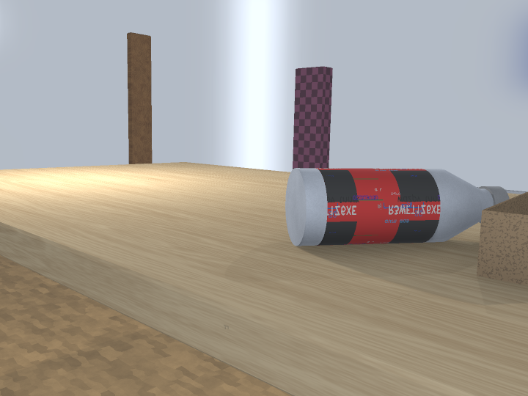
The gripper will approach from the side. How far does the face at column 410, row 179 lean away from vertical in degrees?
53°
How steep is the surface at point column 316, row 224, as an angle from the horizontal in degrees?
74°
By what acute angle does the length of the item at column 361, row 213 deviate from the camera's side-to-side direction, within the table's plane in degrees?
12°
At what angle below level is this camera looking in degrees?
8°
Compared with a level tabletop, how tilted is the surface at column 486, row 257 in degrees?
90°
